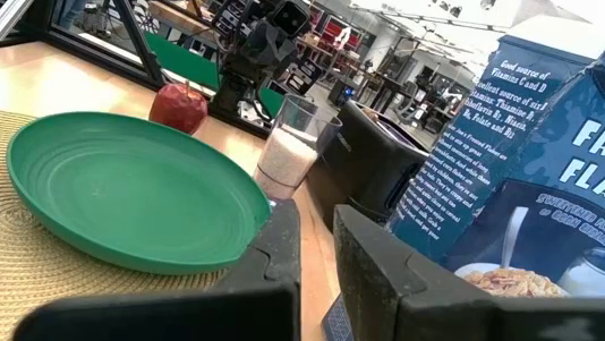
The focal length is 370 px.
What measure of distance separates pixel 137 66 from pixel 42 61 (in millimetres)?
174

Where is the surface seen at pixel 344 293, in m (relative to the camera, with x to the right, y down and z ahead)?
(0.011, 0.031, 0.095)

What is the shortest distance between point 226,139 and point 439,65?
4.681 metres

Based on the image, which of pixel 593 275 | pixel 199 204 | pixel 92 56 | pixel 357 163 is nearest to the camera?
pixel 593 275

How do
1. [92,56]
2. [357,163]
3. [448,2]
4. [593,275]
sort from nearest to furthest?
1. [593,275]
2. [357,163]
3. [92,56]
4. [448,2]

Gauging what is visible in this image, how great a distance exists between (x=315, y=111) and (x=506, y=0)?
16.430 ft

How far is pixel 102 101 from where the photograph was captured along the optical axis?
539 millimetres

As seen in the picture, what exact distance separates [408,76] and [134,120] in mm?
4777

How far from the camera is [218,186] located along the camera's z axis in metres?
0.442

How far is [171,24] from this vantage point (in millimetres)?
1877

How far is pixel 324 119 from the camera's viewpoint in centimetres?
49.3

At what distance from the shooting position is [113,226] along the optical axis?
321 millimetres

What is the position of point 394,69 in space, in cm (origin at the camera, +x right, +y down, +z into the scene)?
(118.5, -130.0, 480.4)

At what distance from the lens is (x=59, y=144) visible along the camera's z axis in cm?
36.2

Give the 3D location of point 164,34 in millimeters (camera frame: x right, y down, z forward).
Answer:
(-714, -704, 1876)

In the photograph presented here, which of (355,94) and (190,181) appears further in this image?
(355,94)

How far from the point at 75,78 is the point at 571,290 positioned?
65.1 centimetres

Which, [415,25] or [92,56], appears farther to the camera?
[415,25]

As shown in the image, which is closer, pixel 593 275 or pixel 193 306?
pixel 193 306

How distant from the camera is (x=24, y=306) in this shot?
22.7cm

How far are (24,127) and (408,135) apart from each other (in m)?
0.554

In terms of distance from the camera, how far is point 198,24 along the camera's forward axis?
74.68 inches

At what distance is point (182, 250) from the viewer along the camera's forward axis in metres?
0.331
